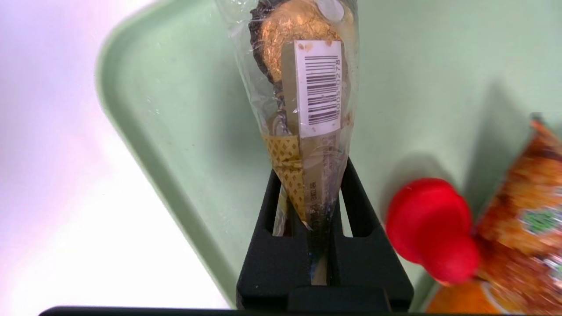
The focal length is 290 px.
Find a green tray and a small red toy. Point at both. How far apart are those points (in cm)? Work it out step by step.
Green tray: at (175, 145), depth ≈ 15.6 cm
Small red toy: at (432, 228), depth ≈ 14.1 cm
Gap in the image plane ≈ 14.0 cm
Depth gap = 15.6 − 14.1 = 1.5 cm
Distance = √(gap in the image plane² + depth gap²) = √(14.0² + 1.5²) = 14.1 cm
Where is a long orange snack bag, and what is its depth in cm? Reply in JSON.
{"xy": [523, 193], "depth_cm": 12.5}
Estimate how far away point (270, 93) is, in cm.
6.8
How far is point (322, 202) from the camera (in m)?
0.081
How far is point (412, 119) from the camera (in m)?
0.159
